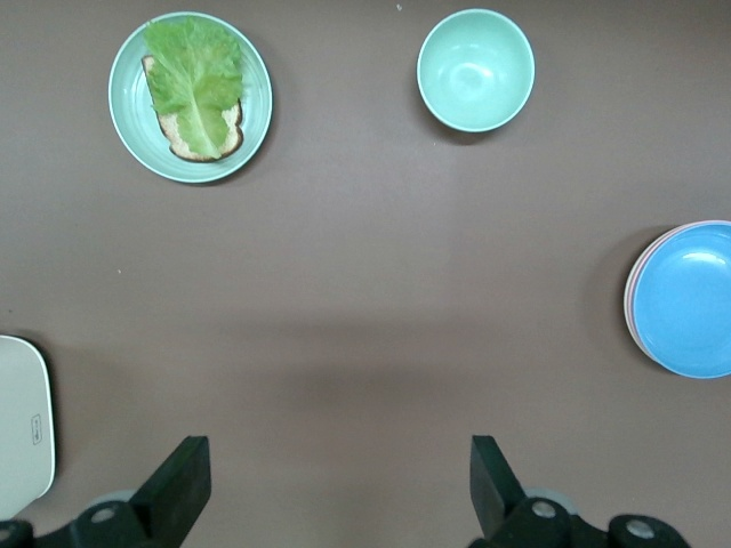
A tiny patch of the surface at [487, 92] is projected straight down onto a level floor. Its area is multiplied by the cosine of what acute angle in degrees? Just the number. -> 16
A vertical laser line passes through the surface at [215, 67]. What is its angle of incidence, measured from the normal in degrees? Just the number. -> 17
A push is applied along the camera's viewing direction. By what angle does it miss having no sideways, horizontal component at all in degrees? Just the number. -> 6
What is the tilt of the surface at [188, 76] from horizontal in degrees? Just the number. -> 5
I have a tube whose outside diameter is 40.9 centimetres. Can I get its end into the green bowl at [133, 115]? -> no
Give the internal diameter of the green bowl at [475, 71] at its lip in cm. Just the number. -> 12.6
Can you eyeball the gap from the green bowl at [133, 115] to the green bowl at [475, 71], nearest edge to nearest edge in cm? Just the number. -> 17.4
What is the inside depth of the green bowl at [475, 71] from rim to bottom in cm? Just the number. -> 3.2
